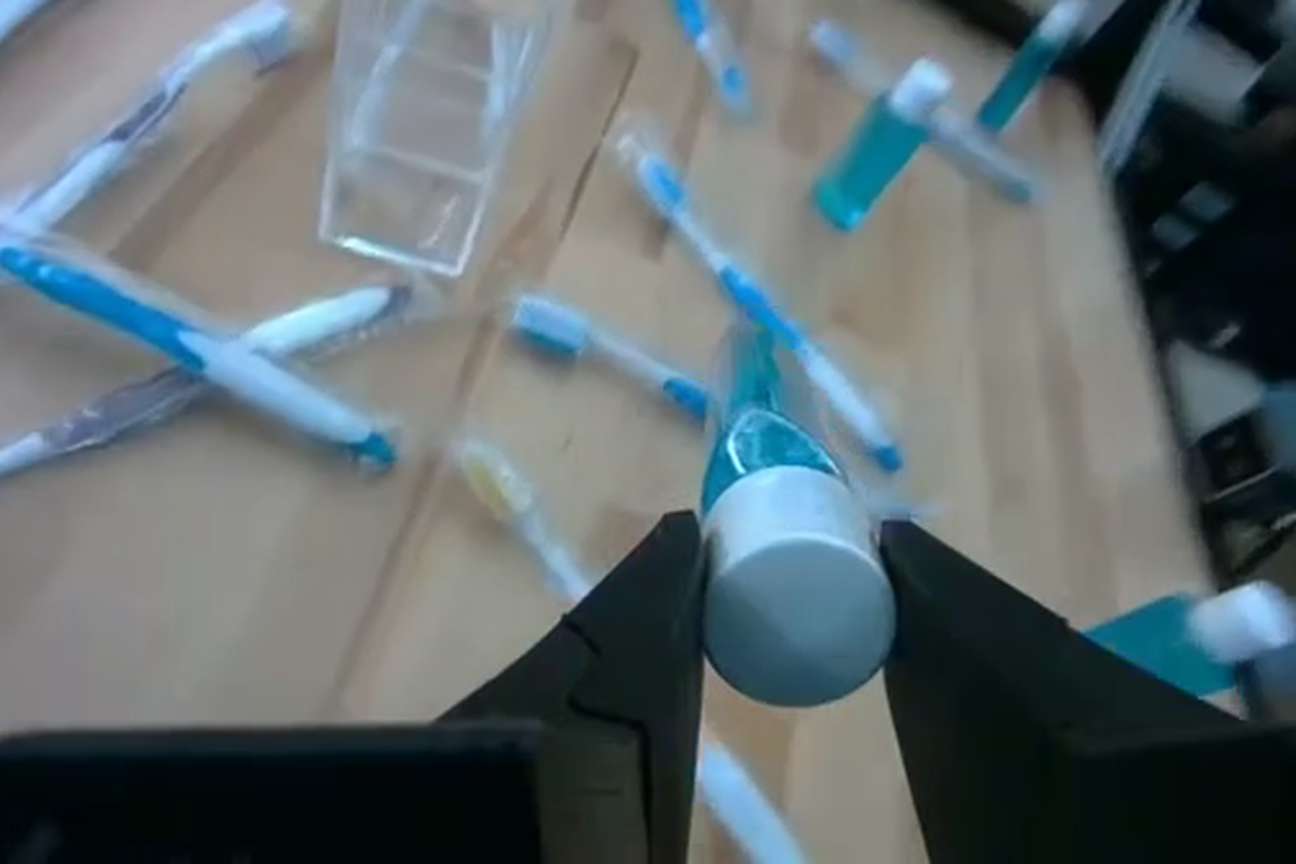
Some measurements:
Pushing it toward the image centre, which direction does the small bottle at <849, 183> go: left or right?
left

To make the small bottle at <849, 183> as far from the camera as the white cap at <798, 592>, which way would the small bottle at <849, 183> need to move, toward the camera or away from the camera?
toward the camera

